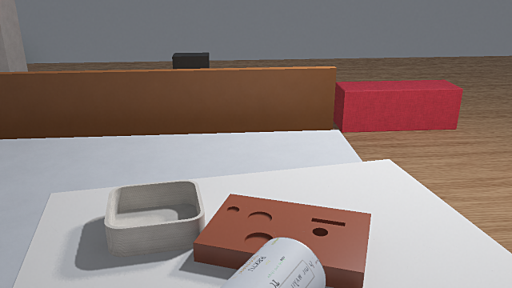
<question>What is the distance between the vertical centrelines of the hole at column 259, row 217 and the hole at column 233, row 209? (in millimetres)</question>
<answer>about 40mm</answer>
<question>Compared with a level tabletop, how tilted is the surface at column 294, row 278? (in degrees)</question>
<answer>about 41°</answer>
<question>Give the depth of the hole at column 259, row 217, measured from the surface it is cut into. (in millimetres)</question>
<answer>about 3mm</answer>
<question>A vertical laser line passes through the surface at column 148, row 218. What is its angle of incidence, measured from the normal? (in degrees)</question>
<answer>about 0°</answer>
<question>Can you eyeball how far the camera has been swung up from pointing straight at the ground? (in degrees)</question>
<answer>about 69°</answer>
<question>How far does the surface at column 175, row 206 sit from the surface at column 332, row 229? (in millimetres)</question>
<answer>about 231mm</answer>
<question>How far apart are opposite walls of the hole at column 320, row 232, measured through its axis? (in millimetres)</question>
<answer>about 19mm</answer>
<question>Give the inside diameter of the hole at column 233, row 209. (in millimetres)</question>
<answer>about 17mm</answer>
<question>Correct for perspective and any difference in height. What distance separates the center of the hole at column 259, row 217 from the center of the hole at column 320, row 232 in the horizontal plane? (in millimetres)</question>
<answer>about 79mm</answer>
